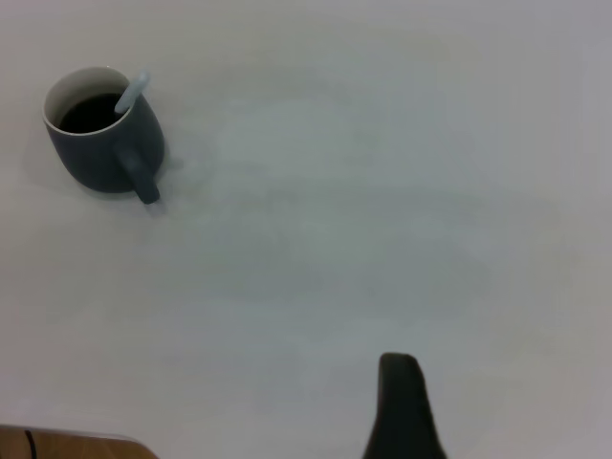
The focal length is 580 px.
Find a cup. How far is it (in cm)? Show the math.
Pixel: (118, 158)
Edge pixels: (62, 162), (154, 116)
Apparent size = √((154 − 62)² + (162 − 116)²) = 103 px
True size ≈ 9.5 cm
Depth = focal length × true size / apparent size = 580 × 9.5 / 103 = 53.5 cm
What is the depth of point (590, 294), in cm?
50.5
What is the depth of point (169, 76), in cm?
62.9
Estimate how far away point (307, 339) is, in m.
0.48
